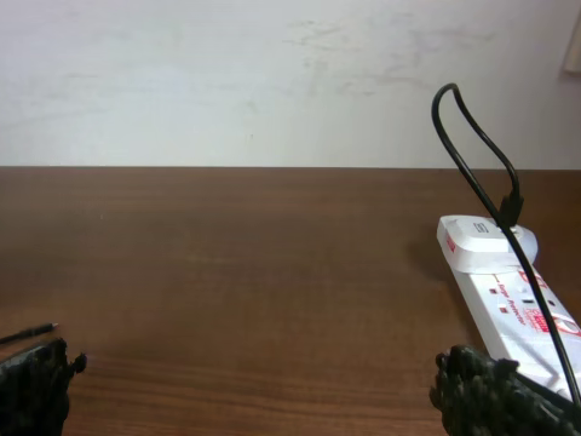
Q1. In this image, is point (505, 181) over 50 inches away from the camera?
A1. no

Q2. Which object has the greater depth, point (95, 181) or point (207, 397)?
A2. Point (95, 181) is farther.

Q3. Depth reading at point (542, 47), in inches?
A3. About 20.8 inches.

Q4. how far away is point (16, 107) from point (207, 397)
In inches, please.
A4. About 22.9 inches.

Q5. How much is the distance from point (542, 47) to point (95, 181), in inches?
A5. Around 25.7 inches.

